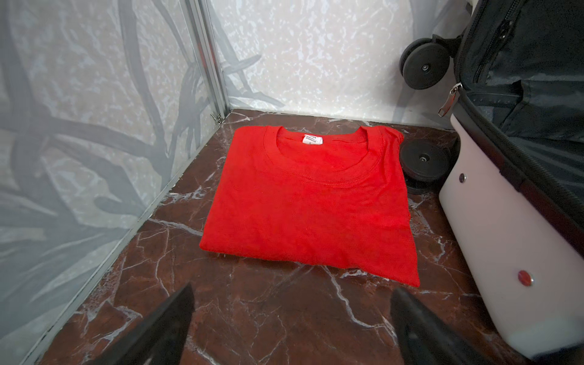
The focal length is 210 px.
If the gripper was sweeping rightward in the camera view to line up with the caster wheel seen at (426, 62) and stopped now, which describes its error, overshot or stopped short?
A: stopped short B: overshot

A: stopped short

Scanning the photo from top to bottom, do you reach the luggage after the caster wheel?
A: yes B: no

A: yes

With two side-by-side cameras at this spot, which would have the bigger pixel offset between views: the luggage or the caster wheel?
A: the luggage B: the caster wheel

A: the luggage

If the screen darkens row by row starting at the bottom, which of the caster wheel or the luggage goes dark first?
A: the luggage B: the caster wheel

A: the luggage

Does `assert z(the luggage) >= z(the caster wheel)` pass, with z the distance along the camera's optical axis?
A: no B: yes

A: no

